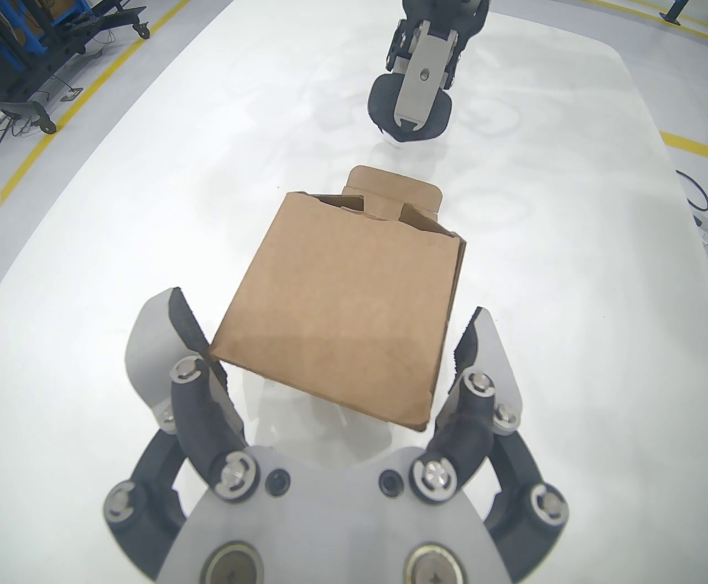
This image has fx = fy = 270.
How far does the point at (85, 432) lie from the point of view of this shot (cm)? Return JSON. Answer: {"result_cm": 15.5}
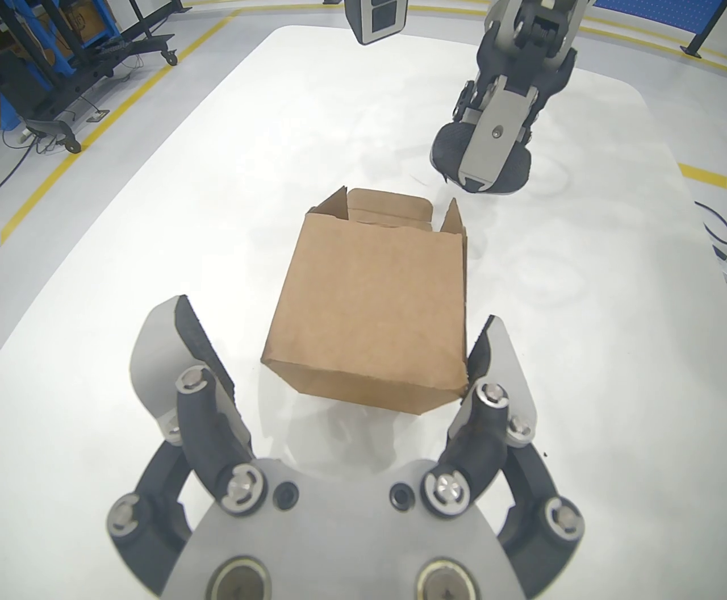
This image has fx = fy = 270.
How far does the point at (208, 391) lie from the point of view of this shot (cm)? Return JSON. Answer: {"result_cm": 7.3}
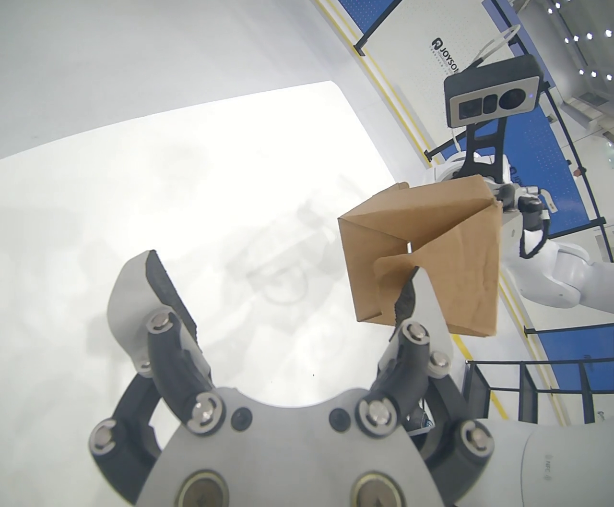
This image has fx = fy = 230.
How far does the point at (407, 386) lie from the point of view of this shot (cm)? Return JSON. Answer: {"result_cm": 6.4}
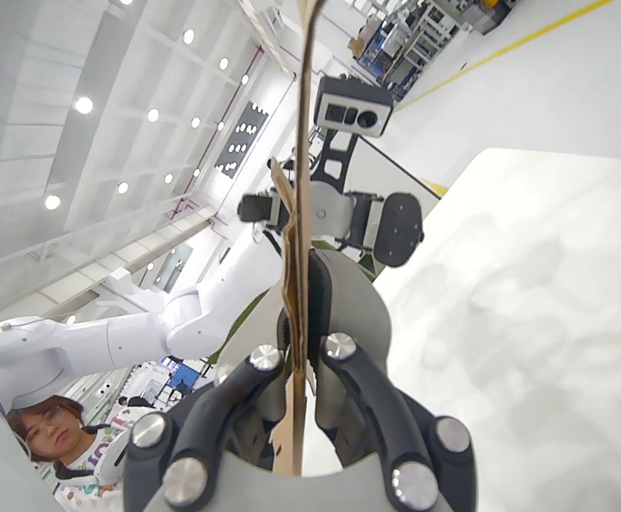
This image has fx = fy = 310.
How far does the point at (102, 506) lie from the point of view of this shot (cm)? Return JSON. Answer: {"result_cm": 75.4}
